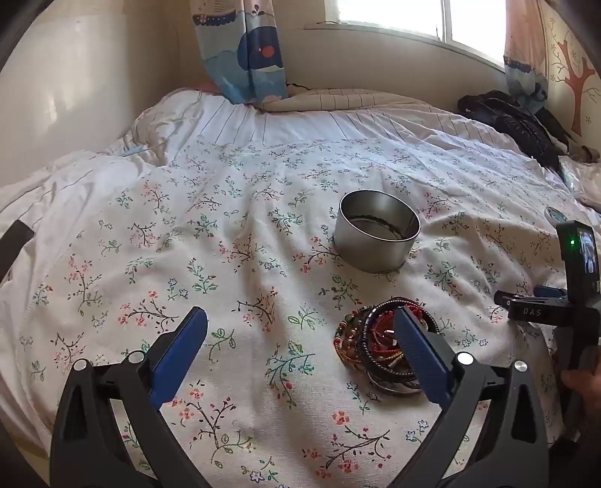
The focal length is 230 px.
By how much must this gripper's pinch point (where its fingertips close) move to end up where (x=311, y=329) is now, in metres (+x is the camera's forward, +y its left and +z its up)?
(0.050, -0.011, -0.035)

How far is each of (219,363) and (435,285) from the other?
0.236 m

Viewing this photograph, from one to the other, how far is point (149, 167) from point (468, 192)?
629 mm

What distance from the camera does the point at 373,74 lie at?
2.767ft

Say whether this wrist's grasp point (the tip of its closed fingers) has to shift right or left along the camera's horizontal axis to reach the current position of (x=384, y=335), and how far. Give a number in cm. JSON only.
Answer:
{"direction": "right", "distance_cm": 6.9}

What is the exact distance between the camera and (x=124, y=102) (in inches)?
21.64

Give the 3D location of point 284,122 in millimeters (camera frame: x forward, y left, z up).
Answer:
(708, 45, 412)

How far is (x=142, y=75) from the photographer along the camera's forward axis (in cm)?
59.5

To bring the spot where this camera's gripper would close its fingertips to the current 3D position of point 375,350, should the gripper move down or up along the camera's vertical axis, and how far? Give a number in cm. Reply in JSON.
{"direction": "down", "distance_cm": 4.5}

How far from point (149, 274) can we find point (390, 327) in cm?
24.8

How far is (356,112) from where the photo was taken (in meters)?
0.738

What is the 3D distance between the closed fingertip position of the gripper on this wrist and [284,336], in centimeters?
5.5

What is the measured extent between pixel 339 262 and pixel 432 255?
120 mm

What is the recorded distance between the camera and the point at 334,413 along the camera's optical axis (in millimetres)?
119

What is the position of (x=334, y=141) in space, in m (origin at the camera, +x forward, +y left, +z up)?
(0.561, -0.094, 0.270)

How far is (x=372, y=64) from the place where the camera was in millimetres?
812

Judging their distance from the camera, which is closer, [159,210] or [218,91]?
[159,210]

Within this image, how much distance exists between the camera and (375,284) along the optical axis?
0.775ft

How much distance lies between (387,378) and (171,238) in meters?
0.284

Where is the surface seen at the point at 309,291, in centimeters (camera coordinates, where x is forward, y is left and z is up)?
(23.0, -1.2, -4.7)

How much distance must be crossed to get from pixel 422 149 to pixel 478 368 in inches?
24.71

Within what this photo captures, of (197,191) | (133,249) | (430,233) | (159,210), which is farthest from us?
(197,191)

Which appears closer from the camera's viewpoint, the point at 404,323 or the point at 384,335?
the point at 404,323

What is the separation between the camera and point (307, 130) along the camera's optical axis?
0.649 m

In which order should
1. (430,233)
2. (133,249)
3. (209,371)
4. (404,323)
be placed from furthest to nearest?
(430,233) > (133,249) > (209,371) > (404,323)

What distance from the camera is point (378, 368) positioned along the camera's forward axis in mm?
142

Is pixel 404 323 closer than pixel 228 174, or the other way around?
pixel 404 323
